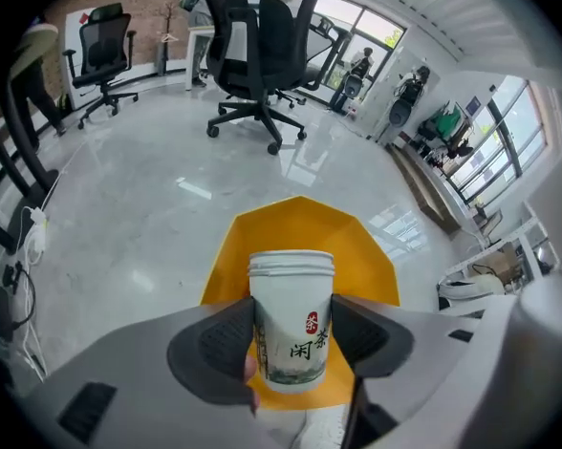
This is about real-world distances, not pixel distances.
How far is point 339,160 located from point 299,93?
2.808 metres

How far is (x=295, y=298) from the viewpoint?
3.29 inches

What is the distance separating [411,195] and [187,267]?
74.19 inches

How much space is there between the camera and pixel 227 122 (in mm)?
843

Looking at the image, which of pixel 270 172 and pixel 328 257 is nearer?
pixel 328 257

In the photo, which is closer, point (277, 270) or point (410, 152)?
point (277, 270)

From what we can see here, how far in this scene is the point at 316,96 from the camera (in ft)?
8.107

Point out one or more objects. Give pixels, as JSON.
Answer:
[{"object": "glossy grey floor", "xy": [126, 204]}]

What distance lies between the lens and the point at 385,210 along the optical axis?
0.793m

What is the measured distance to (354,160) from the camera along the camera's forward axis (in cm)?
108.5

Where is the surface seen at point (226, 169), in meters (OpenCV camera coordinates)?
(-0.234, -0.238, 0.587)

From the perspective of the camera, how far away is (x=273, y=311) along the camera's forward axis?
0.086 m

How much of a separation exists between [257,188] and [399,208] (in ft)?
3.414

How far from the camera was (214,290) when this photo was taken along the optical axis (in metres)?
0.119

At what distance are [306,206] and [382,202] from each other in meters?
0.928

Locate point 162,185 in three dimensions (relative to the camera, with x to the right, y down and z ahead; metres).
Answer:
(-0.451, -0.147, 0.455)

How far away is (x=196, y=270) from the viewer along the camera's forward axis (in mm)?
350

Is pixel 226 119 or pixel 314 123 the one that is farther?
pixel 314 123
